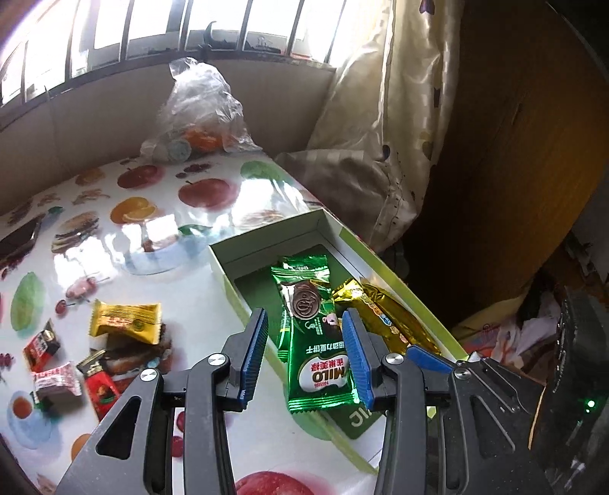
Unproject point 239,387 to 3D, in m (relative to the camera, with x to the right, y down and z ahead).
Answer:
(-0.022, 0.045, 0.069)

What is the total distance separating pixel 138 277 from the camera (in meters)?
0.205

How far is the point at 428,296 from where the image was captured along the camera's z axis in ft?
2.928

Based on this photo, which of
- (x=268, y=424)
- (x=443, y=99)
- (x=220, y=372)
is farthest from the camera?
(x=443, y=99)

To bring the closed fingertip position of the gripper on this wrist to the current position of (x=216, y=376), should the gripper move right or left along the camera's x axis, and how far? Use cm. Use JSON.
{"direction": "left", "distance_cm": 3.0}

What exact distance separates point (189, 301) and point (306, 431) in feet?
0.518

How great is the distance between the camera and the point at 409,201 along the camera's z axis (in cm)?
56.7

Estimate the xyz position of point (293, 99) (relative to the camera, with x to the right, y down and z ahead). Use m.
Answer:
(-0.026, -0.435, 0.550)

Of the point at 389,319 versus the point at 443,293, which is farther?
the point at 443,293

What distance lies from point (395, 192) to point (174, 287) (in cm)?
56.6

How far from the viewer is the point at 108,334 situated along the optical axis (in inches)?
6.06

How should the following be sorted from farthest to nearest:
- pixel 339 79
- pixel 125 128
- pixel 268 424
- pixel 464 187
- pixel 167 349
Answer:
1. pixel 464 187
2. pixel 339 79
3. pixel 125 128
4. pixel 167 349
5. pixel 268 424

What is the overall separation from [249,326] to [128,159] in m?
0.494

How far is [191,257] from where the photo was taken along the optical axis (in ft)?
0.786

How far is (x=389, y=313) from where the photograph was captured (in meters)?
0.215

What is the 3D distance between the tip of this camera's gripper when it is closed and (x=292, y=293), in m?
0.058

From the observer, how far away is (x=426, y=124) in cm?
46.7

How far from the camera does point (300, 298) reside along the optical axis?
0.185 m

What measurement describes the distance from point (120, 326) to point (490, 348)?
0.971 m

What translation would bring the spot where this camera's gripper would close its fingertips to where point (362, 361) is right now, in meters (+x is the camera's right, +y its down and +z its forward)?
(0.022, 0.004, -0.053)

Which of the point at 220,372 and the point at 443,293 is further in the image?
the point at 443,293

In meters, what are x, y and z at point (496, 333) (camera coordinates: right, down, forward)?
(0.706, 0.283, 0.602)

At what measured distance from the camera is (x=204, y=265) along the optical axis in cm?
23.6

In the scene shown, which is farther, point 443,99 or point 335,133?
point 335,133

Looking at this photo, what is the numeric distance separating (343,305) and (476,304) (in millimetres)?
804

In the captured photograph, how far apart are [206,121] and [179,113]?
5.6 cm

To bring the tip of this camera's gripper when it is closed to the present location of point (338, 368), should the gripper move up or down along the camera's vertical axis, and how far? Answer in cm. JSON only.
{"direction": "down", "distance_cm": 4.3}
